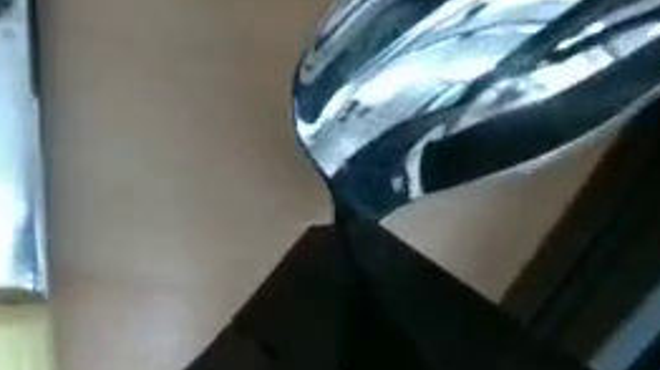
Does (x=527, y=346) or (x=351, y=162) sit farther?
(x=351, y=162)

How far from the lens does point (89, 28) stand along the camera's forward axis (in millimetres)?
82

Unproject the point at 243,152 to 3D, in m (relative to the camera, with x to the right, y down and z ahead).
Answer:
(-0.011, -0.004, 0.098)

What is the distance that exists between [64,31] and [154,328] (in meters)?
0.049

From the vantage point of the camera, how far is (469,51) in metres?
0.086

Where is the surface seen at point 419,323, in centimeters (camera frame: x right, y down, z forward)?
(0.8, 1.3, 7.7)

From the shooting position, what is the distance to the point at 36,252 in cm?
10.0

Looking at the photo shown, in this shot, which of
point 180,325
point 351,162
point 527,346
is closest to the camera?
point 527,346

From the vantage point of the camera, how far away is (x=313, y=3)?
87mm

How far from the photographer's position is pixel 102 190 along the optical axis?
97 millimetres

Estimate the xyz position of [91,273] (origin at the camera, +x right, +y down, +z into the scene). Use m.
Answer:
(-0.031, 0.011, 0.106)

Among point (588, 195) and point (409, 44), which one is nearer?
point (409, 44)

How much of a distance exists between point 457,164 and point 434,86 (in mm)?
11

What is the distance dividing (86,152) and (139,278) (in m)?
0.022

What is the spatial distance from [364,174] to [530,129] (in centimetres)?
1.9

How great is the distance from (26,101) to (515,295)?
7.5 centimetres

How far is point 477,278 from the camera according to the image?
0.121m

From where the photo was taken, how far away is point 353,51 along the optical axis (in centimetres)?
8.6

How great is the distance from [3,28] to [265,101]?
0.030m

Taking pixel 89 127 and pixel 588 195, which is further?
pixel 588 195

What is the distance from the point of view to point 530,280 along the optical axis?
0.121 meters

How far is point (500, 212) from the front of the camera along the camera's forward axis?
0.368ft

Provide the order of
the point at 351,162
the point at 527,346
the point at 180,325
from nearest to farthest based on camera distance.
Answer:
the point at 527,346
the point at 351,162
the point at 180,325
